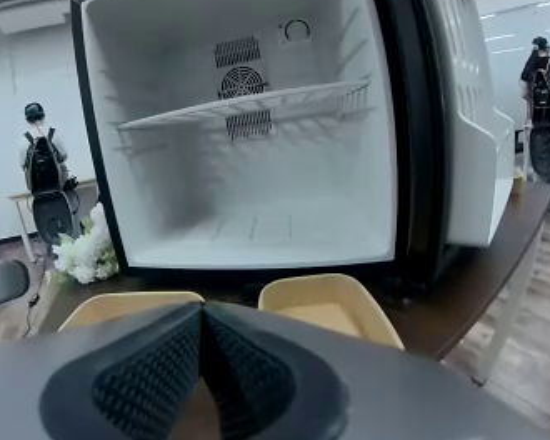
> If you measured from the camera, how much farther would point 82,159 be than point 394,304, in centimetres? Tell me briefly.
222.1 centimetres.
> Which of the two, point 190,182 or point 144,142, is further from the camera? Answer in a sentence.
Point 190,182 is farther.
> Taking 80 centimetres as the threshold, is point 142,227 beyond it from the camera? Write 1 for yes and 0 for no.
0
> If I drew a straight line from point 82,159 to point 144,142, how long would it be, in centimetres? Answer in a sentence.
I get 316.2 centimetres.
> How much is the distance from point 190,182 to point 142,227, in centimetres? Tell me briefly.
Best guess: 17.4 centimetres.
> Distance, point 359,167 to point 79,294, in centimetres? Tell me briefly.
Somewhere around 52.2 centimetres.
